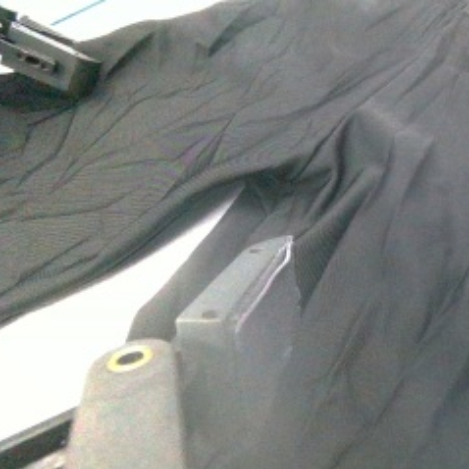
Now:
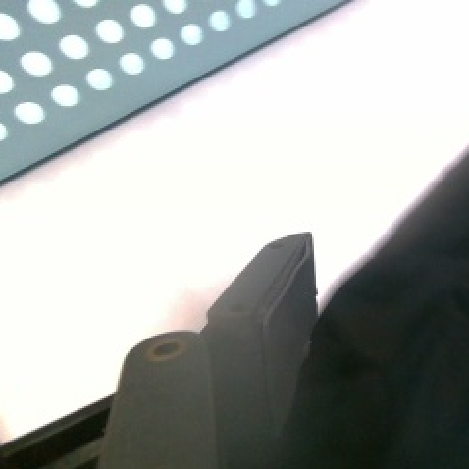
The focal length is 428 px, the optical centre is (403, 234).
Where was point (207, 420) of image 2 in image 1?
on the gripper
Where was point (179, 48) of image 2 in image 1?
out of view
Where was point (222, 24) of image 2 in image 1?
out of view
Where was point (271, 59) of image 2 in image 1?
out of view
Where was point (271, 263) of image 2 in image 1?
on the gripper
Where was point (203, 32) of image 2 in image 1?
out of view
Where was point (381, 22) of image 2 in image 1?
out of view
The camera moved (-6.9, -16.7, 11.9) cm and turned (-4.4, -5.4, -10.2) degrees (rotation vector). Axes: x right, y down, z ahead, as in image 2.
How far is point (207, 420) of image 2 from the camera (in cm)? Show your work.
Match in image 1: it moves with the camera, so can't triangulate
Depth by eye ≈ 5.2 cm
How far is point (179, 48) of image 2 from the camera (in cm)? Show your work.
Match in image 1: out of view, so can't triangulate
Depth by eye ≈ 20.4 cm
